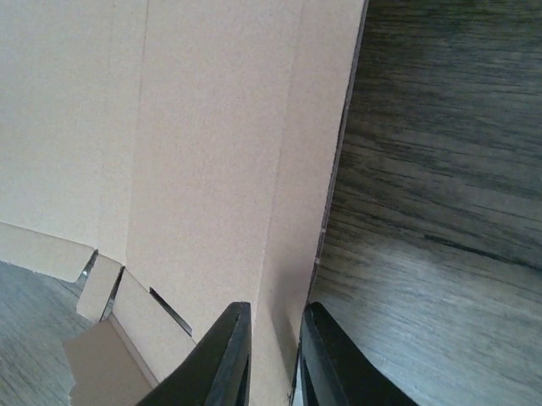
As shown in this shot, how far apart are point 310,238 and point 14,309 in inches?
12.84

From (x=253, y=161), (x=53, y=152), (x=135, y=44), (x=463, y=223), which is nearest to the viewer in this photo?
(x=463, y=223)

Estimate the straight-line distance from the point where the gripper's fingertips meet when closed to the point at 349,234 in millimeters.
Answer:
59

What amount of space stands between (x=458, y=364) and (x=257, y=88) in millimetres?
137

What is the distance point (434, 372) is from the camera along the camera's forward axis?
12.6cm

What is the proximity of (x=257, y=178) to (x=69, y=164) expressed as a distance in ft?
0.494

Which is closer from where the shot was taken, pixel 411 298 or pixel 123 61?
pixel 411 298

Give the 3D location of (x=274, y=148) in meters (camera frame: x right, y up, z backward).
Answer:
(0.002, 0.024, -0.143)

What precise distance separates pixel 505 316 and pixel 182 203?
0.487 ft

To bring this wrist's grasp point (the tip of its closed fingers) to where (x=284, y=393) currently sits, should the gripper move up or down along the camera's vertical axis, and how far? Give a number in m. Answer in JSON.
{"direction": "down", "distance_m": 0.025}

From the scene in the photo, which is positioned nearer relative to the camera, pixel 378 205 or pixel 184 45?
pixel 378 205

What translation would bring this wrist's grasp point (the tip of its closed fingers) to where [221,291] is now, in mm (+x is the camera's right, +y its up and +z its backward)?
(-25, -10, -69)

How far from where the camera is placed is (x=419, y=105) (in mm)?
123

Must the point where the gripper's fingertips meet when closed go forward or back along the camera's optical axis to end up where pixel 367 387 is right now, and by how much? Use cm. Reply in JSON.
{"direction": "back", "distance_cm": 4.2}

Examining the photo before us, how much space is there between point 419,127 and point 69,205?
0.736 feet

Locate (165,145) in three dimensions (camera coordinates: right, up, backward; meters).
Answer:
(-0.057, 0.031, -0.181)

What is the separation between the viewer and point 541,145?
10.6 centimetres

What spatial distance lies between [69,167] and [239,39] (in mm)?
152

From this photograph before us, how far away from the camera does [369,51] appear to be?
0.131 metres

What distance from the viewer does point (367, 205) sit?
0.135m

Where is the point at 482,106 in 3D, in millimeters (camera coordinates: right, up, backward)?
(74, 33, -113)

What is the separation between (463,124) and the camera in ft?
0.382

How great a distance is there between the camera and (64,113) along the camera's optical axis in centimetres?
21.9

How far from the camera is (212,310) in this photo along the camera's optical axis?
0.169 meters

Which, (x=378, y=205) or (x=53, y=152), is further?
(x=53, y=152)

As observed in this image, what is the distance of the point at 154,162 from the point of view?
18.7cm

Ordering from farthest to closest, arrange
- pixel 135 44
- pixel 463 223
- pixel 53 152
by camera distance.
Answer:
pixel 53 152 → pixel 135 44 → pixel 463 223
